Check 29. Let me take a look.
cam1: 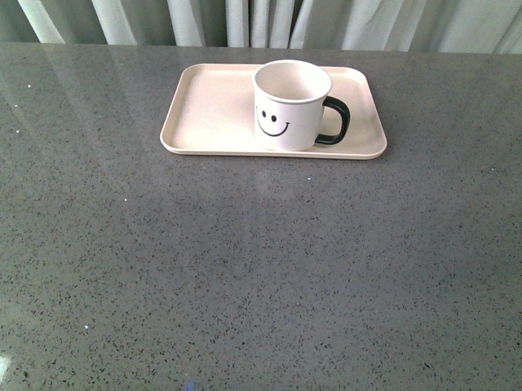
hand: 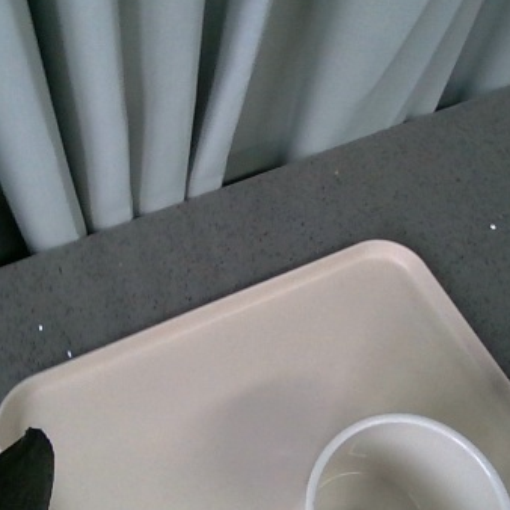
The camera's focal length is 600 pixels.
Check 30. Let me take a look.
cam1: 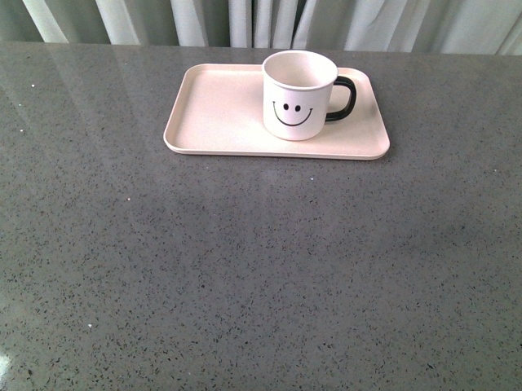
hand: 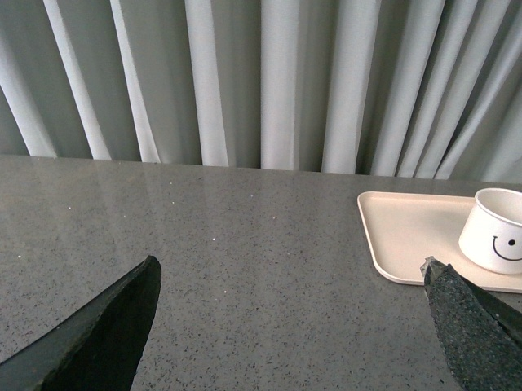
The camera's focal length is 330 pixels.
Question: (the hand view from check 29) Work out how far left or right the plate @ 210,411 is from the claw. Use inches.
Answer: 1.0 inches to the left

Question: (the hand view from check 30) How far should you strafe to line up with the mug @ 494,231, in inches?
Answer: 10.9 inches to the right

